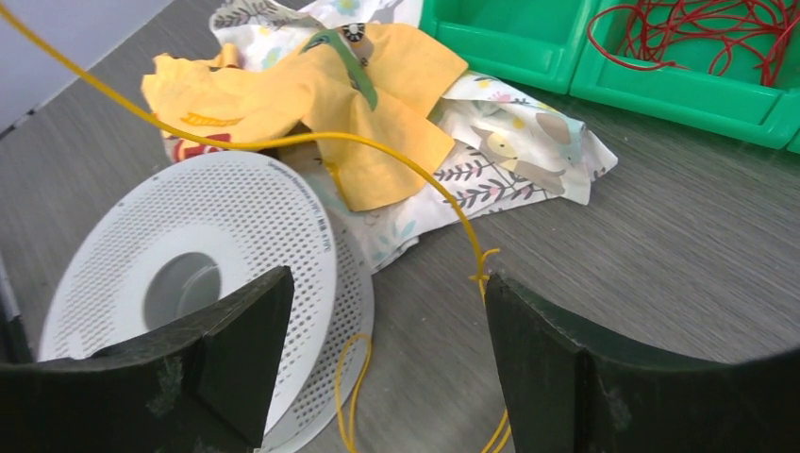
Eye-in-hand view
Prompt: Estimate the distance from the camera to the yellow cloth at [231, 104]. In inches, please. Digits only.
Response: 13.8

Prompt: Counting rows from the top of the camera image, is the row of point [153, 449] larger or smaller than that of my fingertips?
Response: larger

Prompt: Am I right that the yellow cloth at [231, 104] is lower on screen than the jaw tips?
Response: no

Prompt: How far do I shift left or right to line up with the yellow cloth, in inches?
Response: left by 5.4

